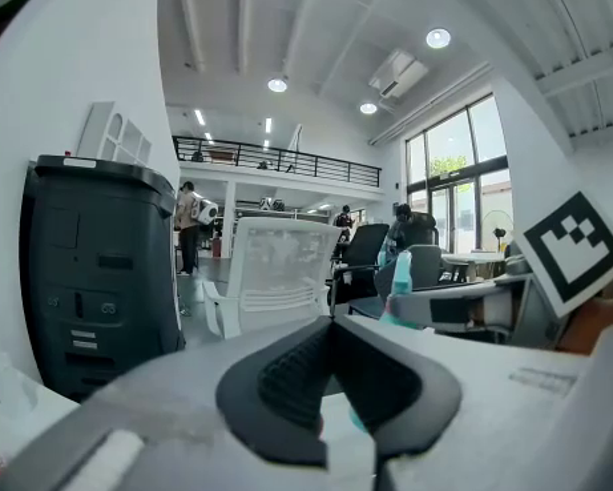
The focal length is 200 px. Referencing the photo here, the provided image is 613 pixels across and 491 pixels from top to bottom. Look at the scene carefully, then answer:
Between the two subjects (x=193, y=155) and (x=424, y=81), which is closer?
(x=424, y=81)

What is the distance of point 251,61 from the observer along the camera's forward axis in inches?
157.69

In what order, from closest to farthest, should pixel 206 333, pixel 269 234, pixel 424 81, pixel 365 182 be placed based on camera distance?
pixel 269 234 < pixel 206 333 < pixel 424 81 < pixel 365 182

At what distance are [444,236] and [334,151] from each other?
4.061m

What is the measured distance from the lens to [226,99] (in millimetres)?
4510

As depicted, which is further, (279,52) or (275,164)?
(275,164)

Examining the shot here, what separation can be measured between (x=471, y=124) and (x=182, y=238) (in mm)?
6609

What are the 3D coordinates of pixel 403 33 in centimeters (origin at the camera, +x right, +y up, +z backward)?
(194.6, 429.6, -243.3)

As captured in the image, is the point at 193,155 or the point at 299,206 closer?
the point at 193,155

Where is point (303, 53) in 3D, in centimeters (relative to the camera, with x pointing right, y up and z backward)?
(-16.8, 464.5, -356.8)

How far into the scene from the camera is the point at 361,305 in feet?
3.942

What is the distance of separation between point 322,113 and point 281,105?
129.8 centimetres

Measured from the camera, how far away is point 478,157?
3.238 meters

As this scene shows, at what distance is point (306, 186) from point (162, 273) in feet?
16.823

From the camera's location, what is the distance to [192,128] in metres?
4.870

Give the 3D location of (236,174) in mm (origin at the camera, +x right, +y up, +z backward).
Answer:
(-1949, 1869, -5100)

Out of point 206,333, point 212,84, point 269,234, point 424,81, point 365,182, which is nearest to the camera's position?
point 269,234

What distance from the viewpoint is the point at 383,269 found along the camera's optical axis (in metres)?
0.938

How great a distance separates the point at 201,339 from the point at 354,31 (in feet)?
17.975

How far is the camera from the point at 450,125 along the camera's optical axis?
379.5cm

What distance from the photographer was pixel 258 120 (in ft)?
16.990

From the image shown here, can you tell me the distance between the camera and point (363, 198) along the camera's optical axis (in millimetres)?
6007

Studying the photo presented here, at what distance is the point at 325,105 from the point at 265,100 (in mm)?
1849
